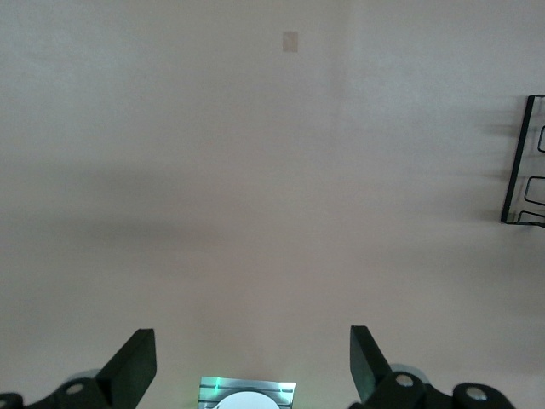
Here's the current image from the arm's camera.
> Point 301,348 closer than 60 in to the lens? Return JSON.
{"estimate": true}
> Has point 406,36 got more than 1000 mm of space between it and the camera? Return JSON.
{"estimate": false}
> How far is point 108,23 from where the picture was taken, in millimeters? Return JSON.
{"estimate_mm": 501}
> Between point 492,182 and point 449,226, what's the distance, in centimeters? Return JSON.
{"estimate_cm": 10.7}
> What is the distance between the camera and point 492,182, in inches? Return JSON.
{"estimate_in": 23.2}
